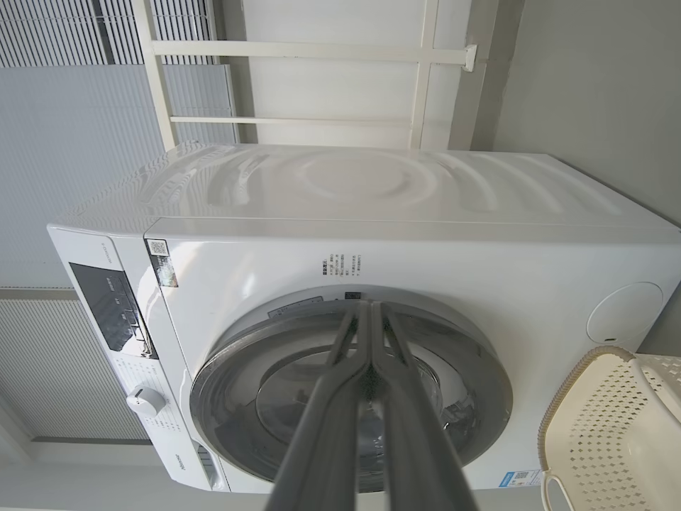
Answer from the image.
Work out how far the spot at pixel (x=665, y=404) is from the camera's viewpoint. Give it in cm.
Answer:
31.3
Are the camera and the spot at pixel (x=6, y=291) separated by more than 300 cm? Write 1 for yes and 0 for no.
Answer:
0
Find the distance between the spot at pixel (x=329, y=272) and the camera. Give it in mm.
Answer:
410
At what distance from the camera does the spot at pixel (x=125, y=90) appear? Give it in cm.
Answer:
107.3
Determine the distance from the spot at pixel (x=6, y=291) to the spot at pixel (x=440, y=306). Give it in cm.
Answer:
184.2
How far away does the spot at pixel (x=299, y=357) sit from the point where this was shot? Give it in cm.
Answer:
45.0
